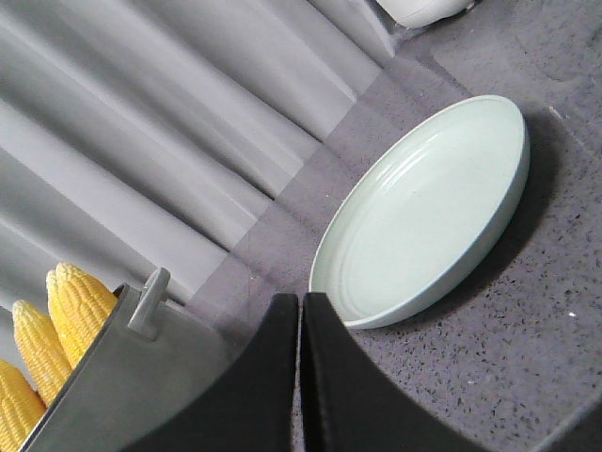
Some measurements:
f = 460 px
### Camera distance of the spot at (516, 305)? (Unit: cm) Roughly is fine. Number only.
23

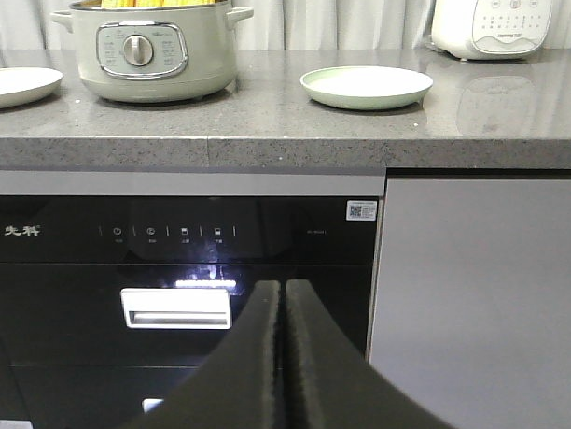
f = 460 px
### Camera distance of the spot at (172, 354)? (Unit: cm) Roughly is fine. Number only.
77

